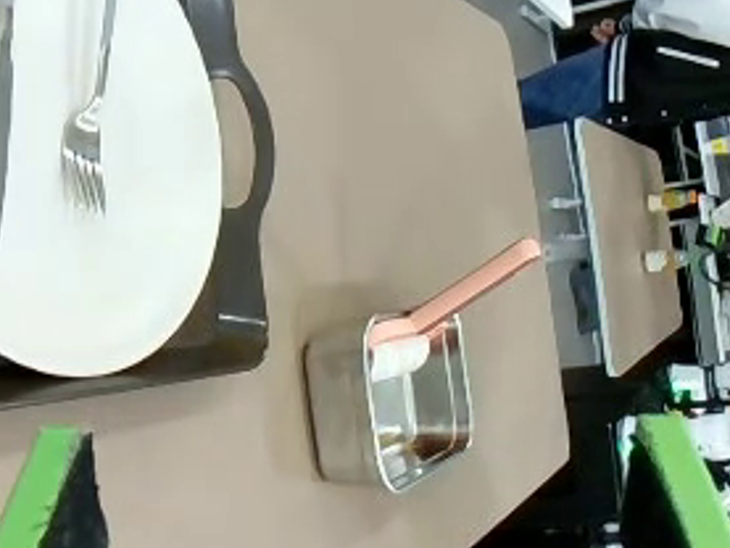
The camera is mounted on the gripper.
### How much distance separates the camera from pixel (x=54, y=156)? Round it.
46 centimeters.

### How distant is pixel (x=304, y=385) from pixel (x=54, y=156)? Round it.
28 centimeters.

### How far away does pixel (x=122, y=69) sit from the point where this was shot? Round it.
50 centimeters.

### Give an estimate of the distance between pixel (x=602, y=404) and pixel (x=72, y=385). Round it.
185 centimeters.

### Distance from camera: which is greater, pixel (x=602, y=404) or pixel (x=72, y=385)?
Pixel (x=602, y=404).

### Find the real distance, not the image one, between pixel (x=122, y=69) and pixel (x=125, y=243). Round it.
10 centimeters.

